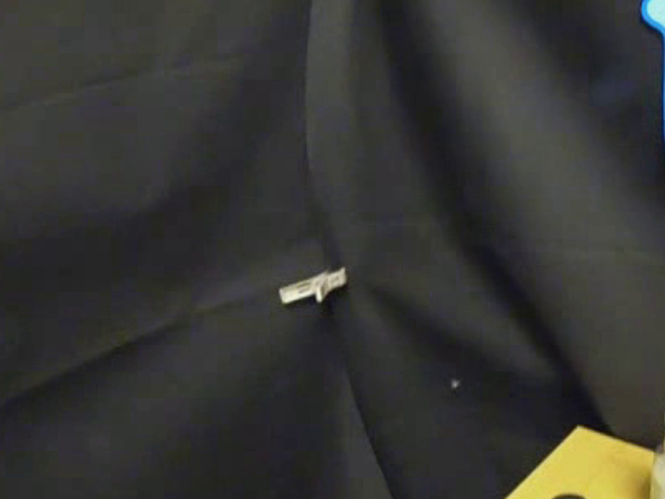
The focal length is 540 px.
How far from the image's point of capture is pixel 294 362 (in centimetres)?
84.4

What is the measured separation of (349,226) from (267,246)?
0.131 metres

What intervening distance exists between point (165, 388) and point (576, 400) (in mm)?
598

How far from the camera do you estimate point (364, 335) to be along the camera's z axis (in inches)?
33.72

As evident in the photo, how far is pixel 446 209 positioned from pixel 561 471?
1.371 ft

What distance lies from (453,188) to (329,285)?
0.844ft

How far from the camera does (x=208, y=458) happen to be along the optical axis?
0.769 m

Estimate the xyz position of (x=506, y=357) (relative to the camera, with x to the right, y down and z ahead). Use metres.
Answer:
(0.242, 0.172, 0.700)

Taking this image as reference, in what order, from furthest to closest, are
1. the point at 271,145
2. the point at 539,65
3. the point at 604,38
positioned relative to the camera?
the point at 271,145, the point at 539,65, the point at 604,38

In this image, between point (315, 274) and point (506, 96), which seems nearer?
point (506, 96)

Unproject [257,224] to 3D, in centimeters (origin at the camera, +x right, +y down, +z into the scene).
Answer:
(-11.7, -4.4, 80.6)

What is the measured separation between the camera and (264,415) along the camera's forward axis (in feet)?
2.688

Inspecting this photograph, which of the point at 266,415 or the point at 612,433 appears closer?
the point at 612,433

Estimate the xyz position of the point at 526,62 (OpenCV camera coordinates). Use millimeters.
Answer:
(197, -253, 561)

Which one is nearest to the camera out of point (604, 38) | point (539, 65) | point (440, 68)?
point (604, 38)

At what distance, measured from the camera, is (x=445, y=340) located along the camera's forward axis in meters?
0.771

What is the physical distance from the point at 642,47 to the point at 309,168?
51.9 cm

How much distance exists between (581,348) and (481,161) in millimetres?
292

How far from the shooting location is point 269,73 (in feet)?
2.555

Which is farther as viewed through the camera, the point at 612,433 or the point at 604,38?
the point at 612,433

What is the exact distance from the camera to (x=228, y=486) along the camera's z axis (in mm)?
785

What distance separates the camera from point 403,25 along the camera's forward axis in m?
0.680

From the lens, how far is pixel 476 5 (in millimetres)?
589
